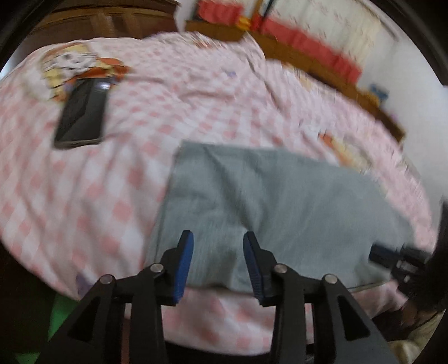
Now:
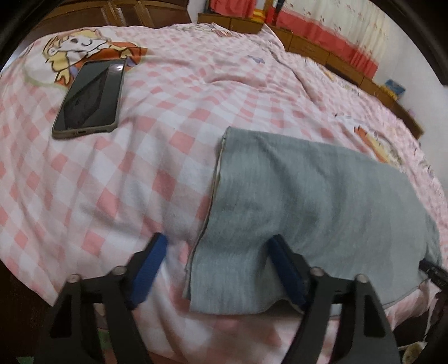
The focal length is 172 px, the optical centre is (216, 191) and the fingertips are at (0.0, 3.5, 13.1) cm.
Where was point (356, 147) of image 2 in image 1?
[313, 152]
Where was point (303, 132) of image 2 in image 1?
[252, 141]
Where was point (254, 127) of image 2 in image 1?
[206, 139]
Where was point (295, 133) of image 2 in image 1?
[242, 143]
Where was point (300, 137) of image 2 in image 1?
[247, 146]
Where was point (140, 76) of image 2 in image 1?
[122, 95]
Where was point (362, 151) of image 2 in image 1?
[319, 155]
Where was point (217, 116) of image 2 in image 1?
[177, 131]
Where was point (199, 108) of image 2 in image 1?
[165, 124]
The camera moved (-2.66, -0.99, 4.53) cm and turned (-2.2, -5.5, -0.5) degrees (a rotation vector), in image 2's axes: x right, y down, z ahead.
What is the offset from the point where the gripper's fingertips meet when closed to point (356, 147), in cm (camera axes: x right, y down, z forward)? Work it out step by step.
In image 1: (313, 152)
Lens distortion: too large to triangulate
Depth by eye: about 21.0 cm
Right of the camera: about 23.3 cm
Down from the camera: about -7.4 cm
Offset = (right, down, depth) - fingertips = (23.3, -7.4, 21.0) - (0.0, 3.5, 13.1) = (23.3, -10.9, 7.9) cm
If I closed now, would that point be between the fingertips? no
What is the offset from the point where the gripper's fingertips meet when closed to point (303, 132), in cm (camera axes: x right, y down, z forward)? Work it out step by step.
In image 1: (252, 141)
Lens distortion: too large to triangulate
Depth by eye: about 16.8 cm
Right of the camera: about 9.8 cm
Down from the camera: about -6.6 cm
Offset = (right, down, depth) - fingertips = (9.8, -6.6, 16.8) - (0.0, 3.5, 13.1) = (9.8, -10.1, 3.7) cm
If I closed now, would that point be between the fingertips? no
